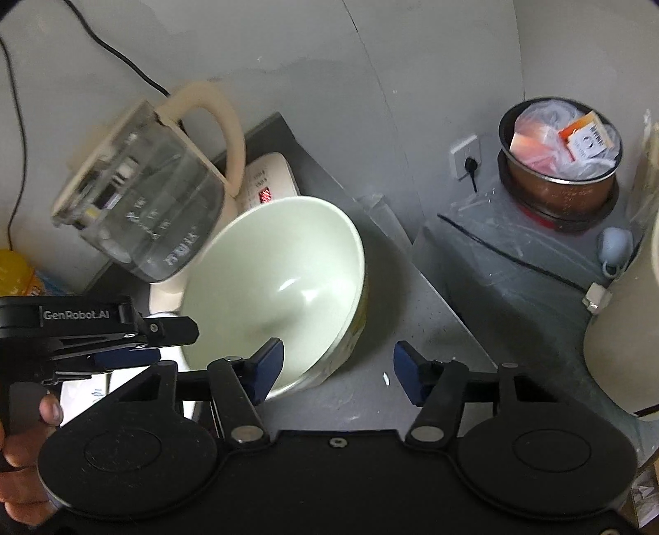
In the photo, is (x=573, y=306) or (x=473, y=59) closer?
(x=573, y=306)

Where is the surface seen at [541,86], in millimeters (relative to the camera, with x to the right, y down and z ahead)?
(462, -423, 485)

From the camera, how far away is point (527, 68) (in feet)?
1.582

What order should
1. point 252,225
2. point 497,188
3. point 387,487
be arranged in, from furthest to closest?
1. point 497,188
2. point 252,225
3. point 387,487

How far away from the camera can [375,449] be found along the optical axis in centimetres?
5.3

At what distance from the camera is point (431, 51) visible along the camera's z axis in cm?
40.8

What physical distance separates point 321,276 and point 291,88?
296mm

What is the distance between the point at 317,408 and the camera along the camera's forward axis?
0.216m

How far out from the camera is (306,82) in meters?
0.376

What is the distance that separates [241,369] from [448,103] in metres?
0.592

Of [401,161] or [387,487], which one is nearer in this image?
[387,487]

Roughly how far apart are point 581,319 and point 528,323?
0.091 metres

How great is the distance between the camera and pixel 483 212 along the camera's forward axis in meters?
0.513

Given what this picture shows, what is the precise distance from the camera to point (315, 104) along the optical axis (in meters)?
0.408

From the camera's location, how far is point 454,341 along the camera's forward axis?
0.660ft

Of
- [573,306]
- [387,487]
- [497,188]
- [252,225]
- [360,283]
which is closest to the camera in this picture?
[387,487]

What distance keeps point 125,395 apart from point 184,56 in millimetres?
393

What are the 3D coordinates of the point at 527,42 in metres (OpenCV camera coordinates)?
(0.407, -0.496, 0.421)

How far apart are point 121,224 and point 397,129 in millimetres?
461

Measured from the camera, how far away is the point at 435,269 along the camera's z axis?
541 mm

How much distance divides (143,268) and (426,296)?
0.272 metres

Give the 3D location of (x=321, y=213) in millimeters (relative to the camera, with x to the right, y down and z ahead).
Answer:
(-12, -42, 214)

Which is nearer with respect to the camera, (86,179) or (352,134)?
(86,179)
